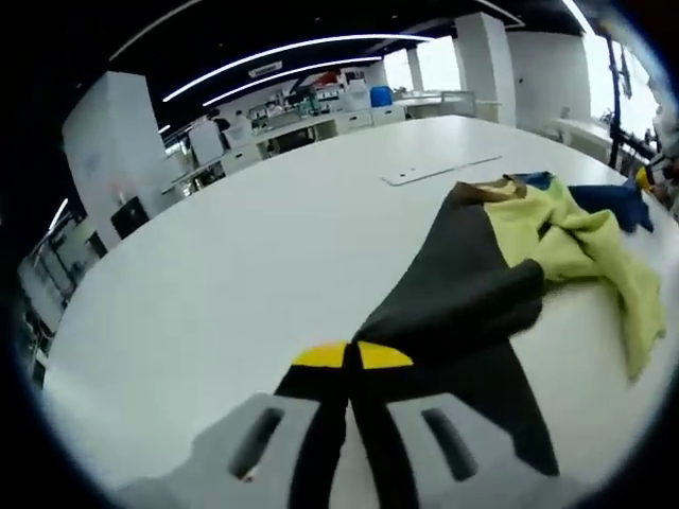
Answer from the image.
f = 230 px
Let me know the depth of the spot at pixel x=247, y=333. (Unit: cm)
17.9 cm.
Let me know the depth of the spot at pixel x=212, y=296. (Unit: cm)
22.9 cm.
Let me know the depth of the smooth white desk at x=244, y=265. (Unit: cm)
26.3 cm.
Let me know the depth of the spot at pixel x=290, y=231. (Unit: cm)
30.1 cm.
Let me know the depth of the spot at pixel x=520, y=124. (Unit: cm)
316.9 cm.
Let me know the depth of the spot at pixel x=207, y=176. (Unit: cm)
247.0 cm.
